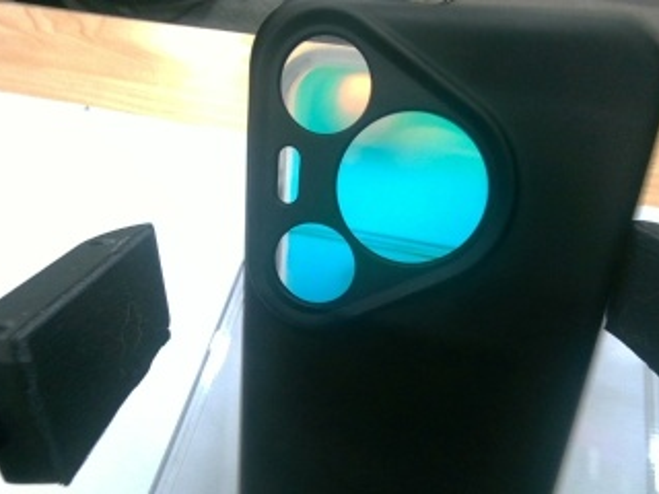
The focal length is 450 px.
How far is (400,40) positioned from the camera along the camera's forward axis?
8.3 cm

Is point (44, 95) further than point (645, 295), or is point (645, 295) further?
point (44, 95)

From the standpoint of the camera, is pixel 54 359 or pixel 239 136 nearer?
pixel 54 359

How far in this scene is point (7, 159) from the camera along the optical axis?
24.8cm

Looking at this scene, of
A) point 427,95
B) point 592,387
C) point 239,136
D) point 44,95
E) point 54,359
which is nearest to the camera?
point 54,359

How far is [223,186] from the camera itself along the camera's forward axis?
22.1cm

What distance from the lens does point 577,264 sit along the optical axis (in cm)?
8.2

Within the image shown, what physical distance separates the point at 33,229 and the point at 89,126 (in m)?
0.07

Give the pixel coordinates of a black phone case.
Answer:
(456, 402)

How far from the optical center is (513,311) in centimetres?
10.0

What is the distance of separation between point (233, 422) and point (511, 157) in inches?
5.31

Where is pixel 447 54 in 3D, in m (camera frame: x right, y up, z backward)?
(0.023, 0.038, -0.087)

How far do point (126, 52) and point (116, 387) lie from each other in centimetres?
30.4

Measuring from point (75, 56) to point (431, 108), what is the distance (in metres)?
0.32

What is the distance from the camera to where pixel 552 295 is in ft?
0.31

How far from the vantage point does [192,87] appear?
0.956 feet

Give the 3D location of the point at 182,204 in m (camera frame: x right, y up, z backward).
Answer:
(-0.070, 0.020, -0.219)

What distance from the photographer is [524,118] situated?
8.8 cm
